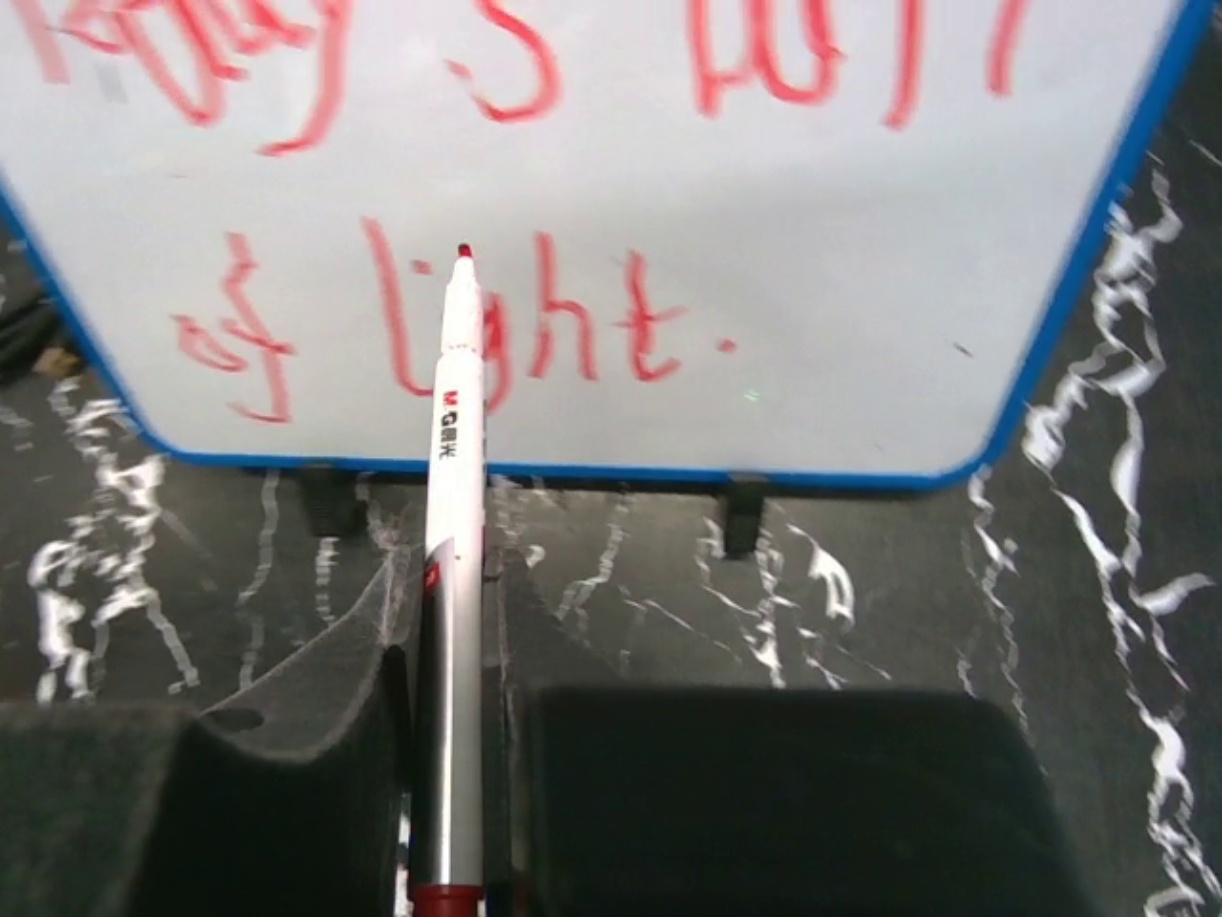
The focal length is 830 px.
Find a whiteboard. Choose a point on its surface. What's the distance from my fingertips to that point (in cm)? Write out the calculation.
Where the fingertips would meet: pixel (457, 565), depth ≈ 14.9 cm
Whiteboard: pixel (875, 209), depth ≈ 20.1 cm
Forward = object depth - fingertip depth = 20.1 - 14.9 = 5.2 cm
Right of the fingertips ≈ 9.9 cm
Down from the fingertips ≈ -8.0 cm
Total distance = √(forward² + right² + down²) = √(5.2² + 9.9² + (-8.0)²) = 13.7 cm
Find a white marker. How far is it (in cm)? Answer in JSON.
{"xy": [455, 459], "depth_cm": 14.6}
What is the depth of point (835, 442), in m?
0.257
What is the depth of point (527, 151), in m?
0.205
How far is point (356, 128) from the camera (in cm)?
20.8
